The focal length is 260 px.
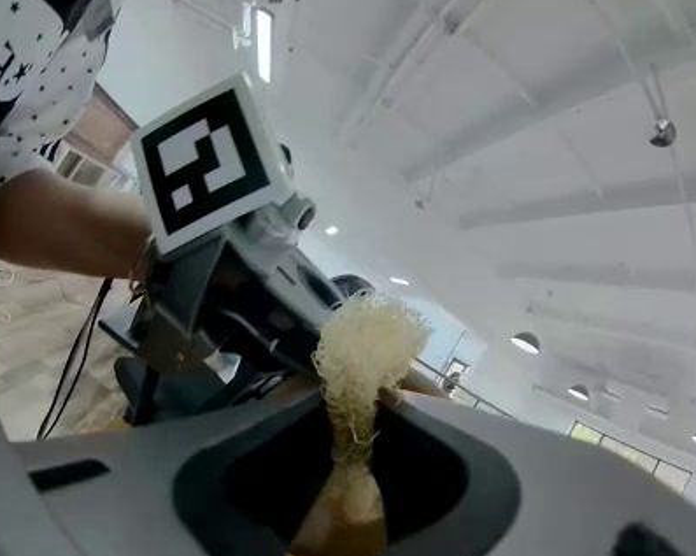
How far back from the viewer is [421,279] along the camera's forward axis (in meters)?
6.544

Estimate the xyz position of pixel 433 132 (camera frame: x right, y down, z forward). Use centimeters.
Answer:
(124.0, -208.8, 339.8)

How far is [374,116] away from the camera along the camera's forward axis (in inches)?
133.34

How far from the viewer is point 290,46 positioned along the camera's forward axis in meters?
2.946

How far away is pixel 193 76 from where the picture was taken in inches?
143.96

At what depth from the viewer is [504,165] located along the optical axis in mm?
3203

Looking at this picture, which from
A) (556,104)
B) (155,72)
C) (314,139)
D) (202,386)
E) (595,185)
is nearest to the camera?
(202,386)

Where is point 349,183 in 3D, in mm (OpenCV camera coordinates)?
(37, -2104, 5668)

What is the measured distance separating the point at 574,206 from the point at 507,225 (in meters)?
1.324

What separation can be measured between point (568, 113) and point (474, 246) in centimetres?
385.1

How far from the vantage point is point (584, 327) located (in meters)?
4.439

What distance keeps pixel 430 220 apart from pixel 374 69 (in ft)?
10.696

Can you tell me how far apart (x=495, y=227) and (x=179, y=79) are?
6307 millimetres

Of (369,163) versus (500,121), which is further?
(369,163)

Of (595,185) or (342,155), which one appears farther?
(342,155)

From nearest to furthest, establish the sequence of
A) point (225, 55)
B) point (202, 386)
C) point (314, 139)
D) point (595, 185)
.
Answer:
point (202, 386)
point (595, 185)
point (225, 55)
point (314, 139)

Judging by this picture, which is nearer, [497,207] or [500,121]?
[500,121]

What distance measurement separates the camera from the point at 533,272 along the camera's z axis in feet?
15.596

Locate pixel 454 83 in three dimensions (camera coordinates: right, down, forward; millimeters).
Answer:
(1210, -2185, 2432)

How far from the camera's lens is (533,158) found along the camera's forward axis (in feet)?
9.034

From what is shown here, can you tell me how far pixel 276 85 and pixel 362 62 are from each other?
1974 millimetres

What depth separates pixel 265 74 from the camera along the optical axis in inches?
116.05

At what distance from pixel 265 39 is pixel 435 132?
2.527 meters
